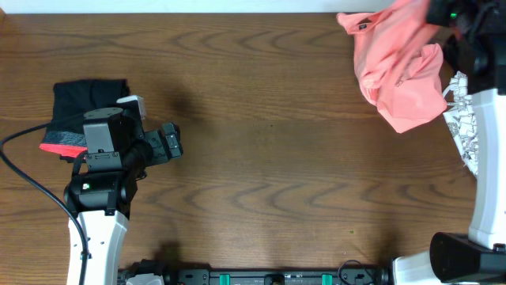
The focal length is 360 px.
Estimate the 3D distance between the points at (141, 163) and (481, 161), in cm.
49.5
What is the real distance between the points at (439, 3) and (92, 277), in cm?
60.9
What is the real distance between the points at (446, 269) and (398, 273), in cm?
21.4
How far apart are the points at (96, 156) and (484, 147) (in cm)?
51.4
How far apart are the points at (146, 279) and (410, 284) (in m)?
0.469
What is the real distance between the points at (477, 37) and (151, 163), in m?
0.539
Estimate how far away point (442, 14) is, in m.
0.547
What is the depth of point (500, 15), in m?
0.415
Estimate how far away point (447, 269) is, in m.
0.460
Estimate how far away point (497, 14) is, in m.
0.415
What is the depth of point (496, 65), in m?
0.394
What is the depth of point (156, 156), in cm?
66.0
